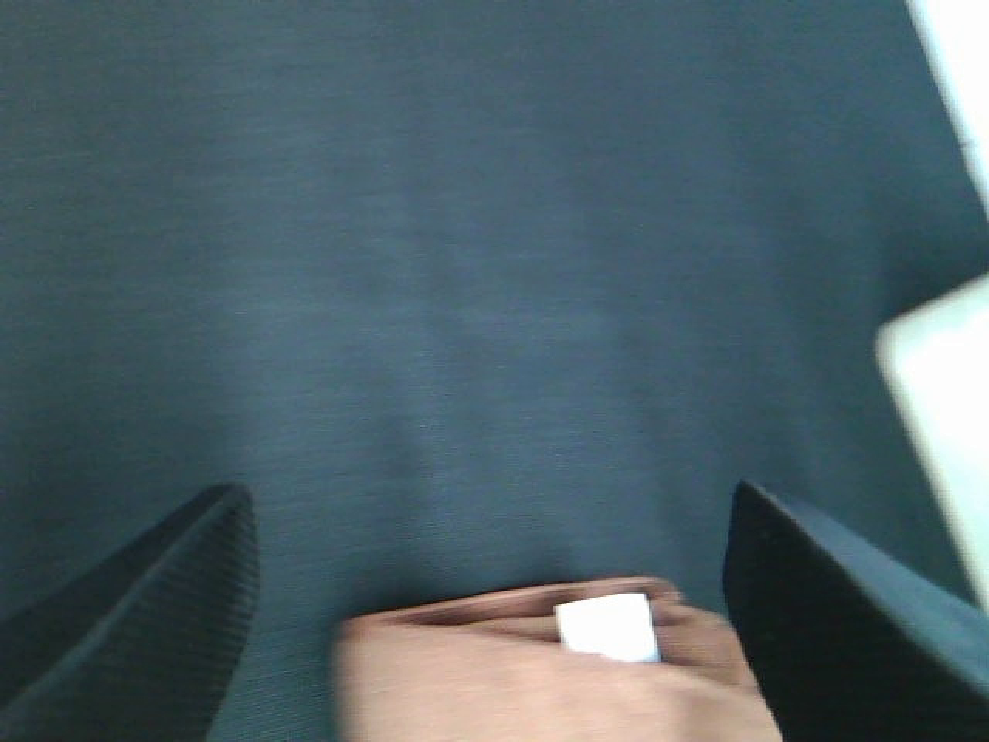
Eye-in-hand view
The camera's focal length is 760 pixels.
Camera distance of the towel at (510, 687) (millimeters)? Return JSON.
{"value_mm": 299}
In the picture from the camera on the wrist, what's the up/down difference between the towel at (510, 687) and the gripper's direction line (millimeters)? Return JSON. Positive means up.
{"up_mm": -161}
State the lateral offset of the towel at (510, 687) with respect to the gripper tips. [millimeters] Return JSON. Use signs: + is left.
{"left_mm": -9}
